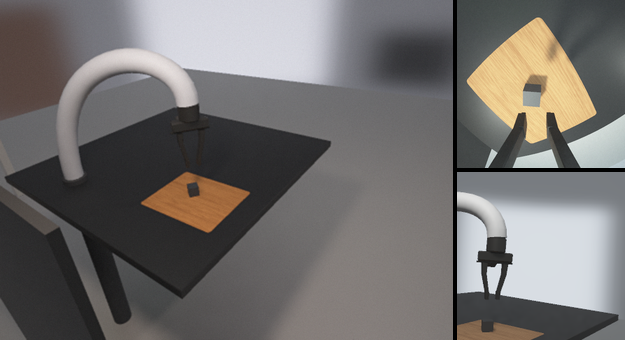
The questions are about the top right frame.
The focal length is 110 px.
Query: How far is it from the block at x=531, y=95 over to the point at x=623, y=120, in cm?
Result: 202cm
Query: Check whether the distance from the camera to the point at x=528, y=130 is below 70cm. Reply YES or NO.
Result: YES
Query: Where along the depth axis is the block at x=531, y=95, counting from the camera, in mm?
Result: 209mm
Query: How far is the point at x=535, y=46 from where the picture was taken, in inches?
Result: 8in
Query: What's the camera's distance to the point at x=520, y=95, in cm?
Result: 25cm
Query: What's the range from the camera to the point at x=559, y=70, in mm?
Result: 223mm
